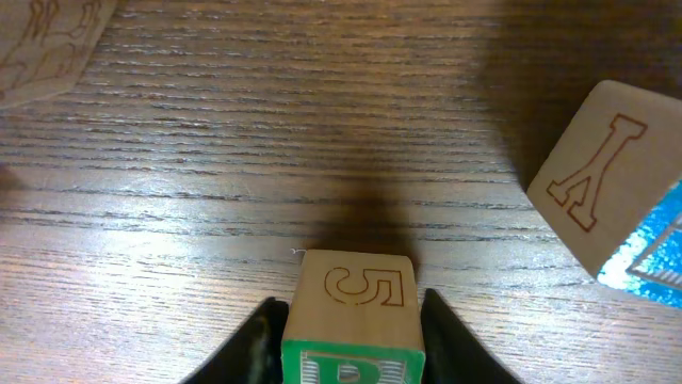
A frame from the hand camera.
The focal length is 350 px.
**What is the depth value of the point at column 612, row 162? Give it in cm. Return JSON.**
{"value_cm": 6.1}

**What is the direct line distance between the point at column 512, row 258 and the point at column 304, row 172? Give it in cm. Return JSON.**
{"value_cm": 6.1}

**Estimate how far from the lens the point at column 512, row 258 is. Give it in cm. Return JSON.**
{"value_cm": 9.5}

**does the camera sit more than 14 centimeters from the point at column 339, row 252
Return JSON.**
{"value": false}

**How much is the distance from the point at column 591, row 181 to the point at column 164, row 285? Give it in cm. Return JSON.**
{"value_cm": 11.9}

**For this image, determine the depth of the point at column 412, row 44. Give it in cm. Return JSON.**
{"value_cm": 7.2}

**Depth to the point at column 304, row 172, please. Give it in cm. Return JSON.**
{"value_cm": 8.8}

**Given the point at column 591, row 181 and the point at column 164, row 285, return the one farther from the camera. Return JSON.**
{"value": "point at column 164, row 285"}

